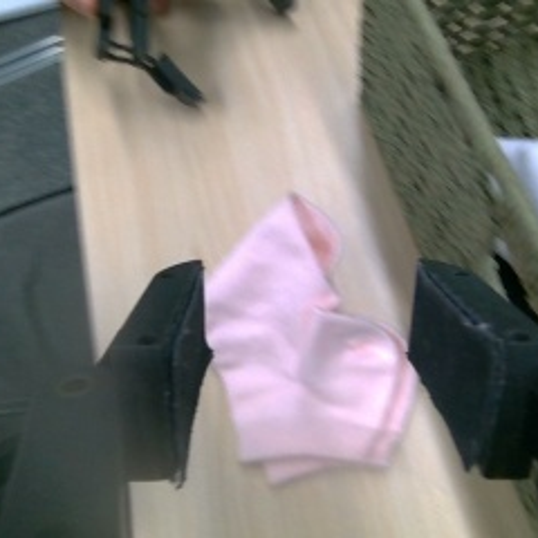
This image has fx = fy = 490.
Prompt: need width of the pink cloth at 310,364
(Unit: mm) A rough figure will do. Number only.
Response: 87

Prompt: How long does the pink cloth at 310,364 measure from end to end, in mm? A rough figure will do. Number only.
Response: 144

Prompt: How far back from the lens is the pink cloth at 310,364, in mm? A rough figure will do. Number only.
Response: 259

